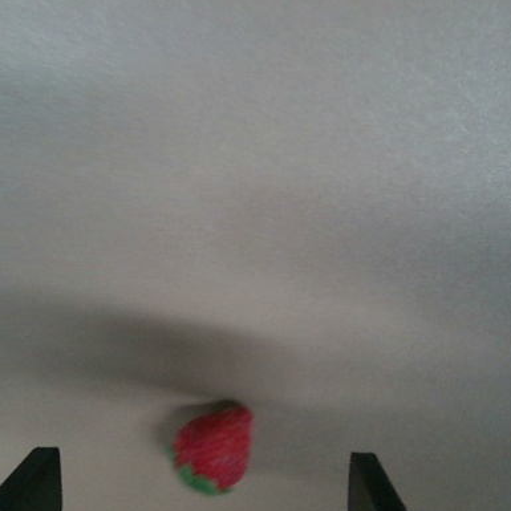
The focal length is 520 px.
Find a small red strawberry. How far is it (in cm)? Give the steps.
Pixel: (211, 447)
Opposite edges: (208, 492), (214, 413)
Size in pixels = √((214 − 208)² + (492 − 413)²) = 79 px
Physical size ≈ 3.2 cm
Depth = focal length × physical size / size in pixels = 520 × 3.2 / 79 = 21.1 cm
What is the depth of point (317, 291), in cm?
19.8
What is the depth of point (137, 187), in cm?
18.7
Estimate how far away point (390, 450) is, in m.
0.217
